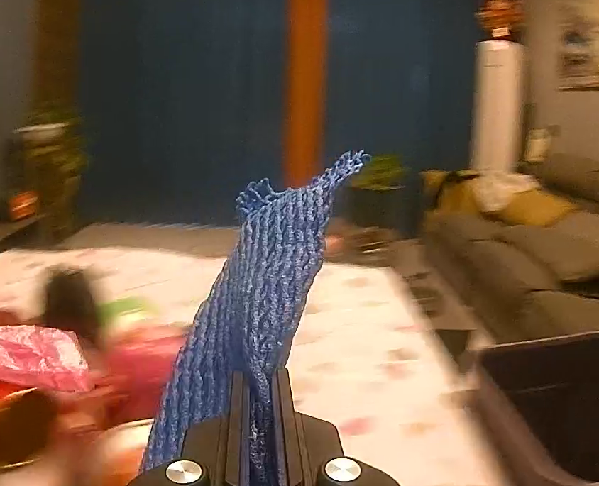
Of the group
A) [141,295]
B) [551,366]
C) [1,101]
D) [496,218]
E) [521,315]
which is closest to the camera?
[551,366]

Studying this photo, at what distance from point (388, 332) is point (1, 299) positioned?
0.566 metres

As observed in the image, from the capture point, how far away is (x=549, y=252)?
175.1 cm

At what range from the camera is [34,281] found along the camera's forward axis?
0.628 m

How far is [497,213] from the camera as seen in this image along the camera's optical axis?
2542 millimetres

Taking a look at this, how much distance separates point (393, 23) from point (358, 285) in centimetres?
310.5

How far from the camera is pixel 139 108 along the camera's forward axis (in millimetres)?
3219

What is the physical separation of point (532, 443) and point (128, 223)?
11.635 ft

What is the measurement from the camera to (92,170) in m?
3.304

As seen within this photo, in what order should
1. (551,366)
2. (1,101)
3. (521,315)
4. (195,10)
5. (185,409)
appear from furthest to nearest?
(195,10) → (1,101) → (521,315) → (551,366) → (185,409)

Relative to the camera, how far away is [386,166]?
160.0 cm

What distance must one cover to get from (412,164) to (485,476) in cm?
330.2

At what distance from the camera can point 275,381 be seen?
0.107 metres

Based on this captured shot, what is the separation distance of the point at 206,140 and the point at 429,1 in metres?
2.159

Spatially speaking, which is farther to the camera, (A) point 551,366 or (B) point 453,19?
(B) point 453,19

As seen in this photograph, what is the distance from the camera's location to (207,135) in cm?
330.2

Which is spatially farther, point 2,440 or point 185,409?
point 2,440

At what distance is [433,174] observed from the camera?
291.4cm

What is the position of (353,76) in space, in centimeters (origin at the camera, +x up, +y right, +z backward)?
(129.7, 43.1, -323.9)

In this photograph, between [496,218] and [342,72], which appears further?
[342,72]

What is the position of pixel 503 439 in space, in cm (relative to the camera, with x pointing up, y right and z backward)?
(-15.4, 17.0, -30.4)

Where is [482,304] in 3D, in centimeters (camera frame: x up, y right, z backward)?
(-27.7, 87.4, -195.5)
